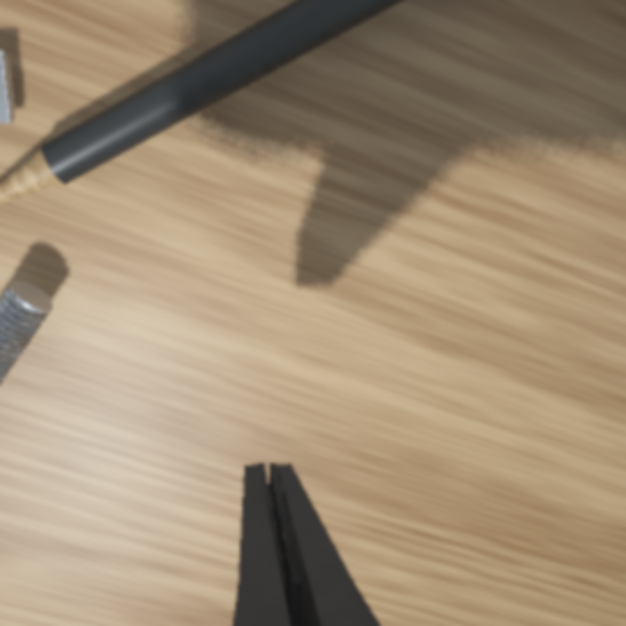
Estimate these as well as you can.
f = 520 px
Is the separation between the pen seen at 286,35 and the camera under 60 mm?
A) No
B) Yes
A)
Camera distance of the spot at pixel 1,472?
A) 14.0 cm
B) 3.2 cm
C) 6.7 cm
A)
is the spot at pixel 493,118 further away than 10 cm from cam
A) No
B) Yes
B)
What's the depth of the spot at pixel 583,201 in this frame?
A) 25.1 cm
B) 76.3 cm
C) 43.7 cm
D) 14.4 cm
D)
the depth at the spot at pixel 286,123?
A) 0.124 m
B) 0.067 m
A)
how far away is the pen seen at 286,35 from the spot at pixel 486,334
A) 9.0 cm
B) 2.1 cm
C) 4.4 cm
A)
